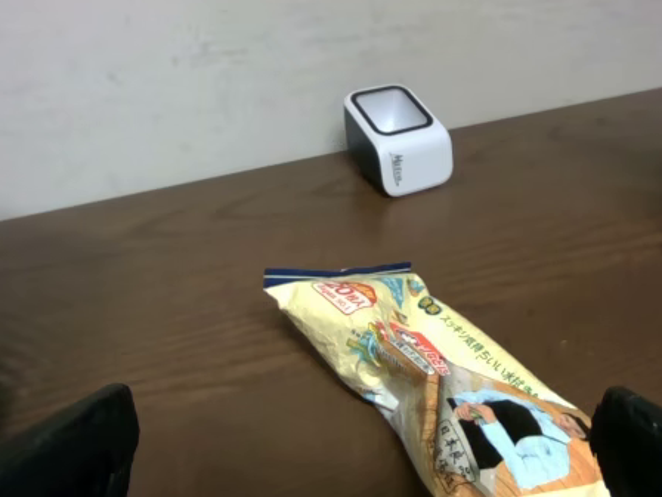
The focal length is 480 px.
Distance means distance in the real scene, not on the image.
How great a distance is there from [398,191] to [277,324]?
0.217 meters

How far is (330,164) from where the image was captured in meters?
0.600

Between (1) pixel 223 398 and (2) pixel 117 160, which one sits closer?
(1) pixel 223 398

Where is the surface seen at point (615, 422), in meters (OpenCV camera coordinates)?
(0.052, 0.032, 0.083)

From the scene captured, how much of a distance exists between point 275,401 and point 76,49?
414 mm

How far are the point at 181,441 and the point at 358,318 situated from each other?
0.418 ft

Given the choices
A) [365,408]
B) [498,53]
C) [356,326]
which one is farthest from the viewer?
[498,53]

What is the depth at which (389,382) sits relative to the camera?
0.854ft

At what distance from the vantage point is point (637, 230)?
427 millimetres

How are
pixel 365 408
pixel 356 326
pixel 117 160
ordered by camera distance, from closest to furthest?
pixel 356 326 < pixel 365 408 < pixel 117 160

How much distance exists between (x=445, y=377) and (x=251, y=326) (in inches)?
7.23

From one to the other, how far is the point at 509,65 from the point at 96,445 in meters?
0.690

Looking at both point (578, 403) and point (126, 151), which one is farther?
point (126, 151)

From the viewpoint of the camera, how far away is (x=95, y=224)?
1.717ft

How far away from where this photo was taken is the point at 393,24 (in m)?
0.573

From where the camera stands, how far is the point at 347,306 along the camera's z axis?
0.279 metres

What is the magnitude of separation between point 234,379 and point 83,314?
0.156 meters

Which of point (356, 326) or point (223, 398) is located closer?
point (356, 326)

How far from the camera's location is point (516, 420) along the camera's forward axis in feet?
0.685

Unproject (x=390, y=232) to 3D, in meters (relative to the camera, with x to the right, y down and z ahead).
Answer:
(0.058, -0.015, 0.459)

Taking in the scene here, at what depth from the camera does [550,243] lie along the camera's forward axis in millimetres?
422

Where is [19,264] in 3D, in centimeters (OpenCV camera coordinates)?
(-29.3, 1.5, 47.0)

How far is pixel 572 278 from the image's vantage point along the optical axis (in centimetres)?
37.7
